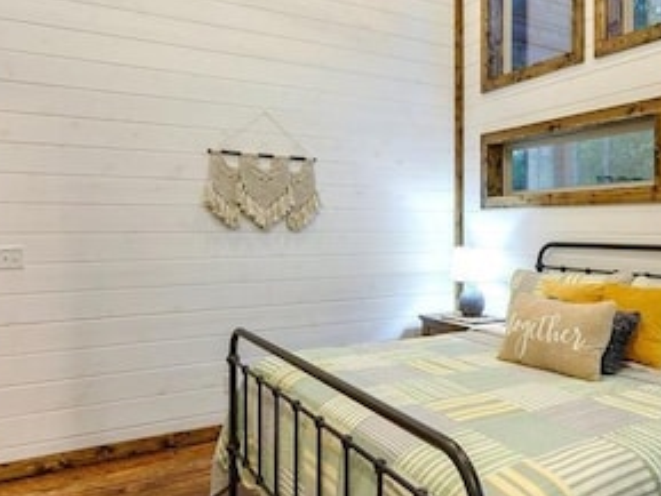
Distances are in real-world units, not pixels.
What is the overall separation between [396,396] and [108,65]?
2672mm

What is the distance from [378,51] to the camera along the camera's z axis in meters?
4.70

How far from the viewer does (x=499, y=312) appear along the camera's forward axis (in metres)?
4.63

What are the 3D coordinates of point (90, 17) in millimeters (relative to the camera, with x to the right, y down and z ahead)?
(-1351, -1339, 3835)

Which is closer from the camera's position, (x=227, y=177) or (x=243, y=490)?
(x=243, y=490)

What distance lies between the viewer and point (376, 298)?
4.79 meters

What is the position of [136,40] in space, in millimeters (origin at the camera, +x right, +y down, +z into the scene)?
(-1128, -1250, 3941)

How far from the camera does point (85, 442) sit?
393cm

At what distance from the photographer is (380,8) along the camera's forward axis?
4685mm

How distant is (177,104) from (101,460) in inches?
85.0

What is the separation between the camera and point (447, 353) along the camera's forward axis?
10.3ft

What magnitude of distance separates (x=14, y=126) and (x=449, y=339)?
2644 mm

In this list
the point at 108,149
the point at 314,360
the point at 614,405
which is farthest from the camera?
the point at 108,149

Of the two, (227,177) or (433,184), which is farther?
(433,184)

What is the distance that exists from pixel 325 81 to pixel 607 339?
2738mm

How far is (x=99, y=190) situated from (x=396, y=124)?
213cm

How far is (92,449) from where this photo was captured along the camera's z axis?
13.0 ft

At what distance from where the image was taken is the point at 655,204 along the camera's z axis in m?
3.52

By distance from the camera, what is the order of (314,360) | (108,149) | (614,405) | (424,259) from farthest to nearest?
(424,259) > (108,149) > (314,360) > (614,405)

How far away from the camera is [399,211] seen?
15.9ft

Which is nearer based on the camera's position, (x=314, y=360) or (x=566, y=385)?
(x=566, y=385)

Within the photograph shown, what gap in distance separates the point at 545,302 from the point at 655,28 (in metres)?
1.87

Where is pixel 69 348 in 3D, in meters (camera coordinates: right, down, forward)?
(-1.44, 0.56, 3.87)
